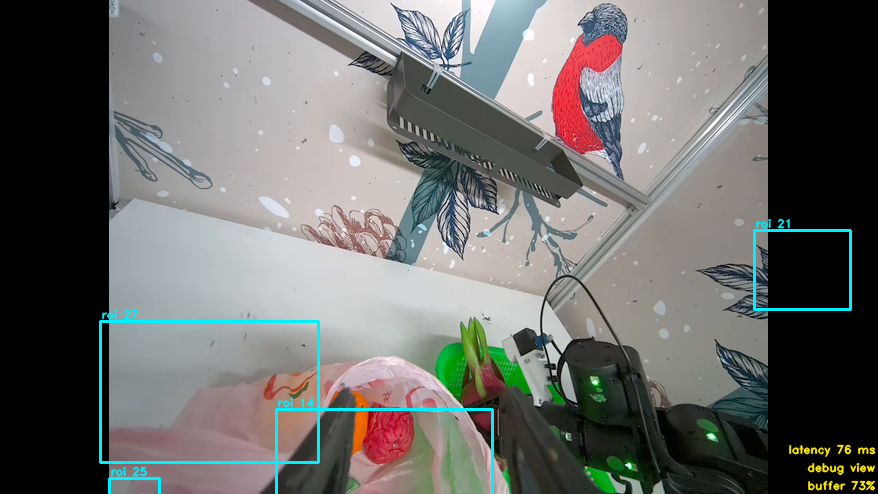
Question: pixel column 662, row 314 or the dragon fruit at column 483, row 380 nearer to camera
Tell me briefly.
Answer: The dragon fruit at column 483, row 380 is the nearer one.

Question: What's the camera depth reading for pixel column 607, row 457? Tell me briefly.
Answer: It's 11.6 inches away.

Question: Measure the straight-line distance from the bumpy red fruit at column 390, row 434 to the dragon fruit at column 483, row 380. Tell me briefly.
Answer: Just about 5.8 inches.

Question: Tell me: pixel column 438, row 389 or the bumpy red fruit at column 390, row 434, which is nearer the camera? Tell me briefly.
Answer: Pixel column 438, row 389 is closer to the camera.

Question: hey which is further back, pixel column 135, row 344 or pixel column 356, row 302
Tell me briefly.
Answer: Pixel column 356, row 302 is more distant.

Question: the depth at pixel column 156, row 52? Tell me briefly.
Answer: Looks like 15.7 inches.

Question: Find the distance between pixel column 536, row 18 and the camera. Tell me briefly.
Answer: Roughly 20.6 inches from the viewpoint.

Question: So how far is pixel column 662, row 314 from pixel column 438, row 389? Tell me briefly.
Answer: My estimate is 29.9 inches.

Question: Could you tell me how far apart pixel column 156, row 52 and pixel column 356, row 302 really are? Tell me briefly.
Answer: Just about 19.6 inches.

